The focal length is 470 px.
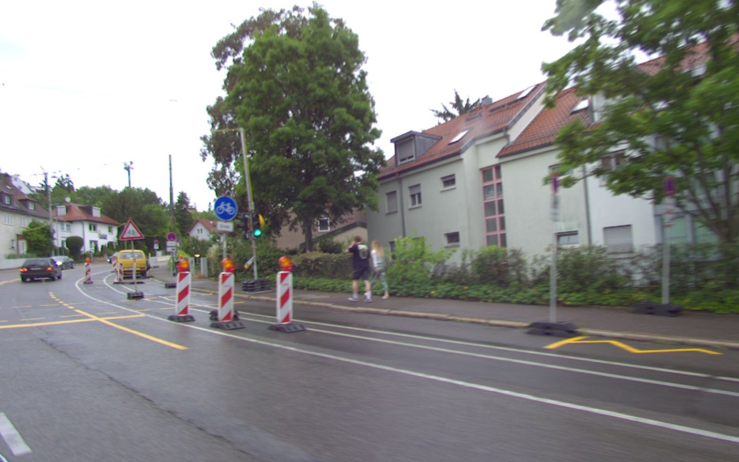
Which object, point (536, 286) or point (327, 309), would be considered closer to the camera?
point (536, 286)

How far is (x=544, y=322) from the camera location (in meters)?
8.87

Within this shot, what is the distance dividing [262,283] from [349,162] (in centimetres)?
599

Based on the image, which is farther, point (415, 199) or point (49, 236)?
point (49, 236)

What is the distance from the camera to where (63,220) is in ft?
252

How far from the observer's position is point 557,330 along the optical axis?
25.9ft

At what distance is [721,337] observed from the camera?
6797 mm

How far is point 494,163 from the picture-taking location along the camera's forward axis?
2148cm

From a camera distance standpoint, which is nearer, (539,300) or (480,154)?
(539,300)

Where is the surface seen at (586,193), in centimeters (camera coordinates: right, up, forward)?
(828, 137, 1759)

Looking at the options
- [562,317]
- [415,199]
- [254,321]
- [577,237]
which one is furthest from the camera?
[415,199]

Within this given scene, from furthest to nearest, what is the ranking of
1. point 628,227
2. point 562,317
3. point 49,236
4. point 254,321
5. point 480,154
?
point 49,236 > point 480,154 > point 628,227 > point 254,321 > point 562,317

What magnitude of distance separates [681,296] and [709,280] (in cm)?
59

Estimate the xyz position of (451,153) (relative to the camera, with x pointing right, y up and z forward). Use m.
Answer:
(3.88, 3.54, 22.27)

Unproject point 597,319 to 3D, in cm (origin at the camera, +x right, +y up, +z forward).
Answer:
(439, -165, 881)

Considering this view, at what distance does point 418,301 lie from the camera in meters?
13.1

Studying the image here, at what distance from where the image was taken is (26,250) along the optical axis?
198ft

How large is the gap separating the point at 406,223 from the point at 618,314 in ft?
53.2

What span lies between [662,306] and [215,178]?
22.9m

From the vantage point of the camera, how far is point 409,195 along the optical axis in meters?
25.0

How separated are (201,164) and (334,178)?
7.30m

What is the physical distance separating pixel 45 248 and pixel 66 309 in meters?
54.4

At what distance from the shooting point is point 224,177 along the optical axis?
85.6ft
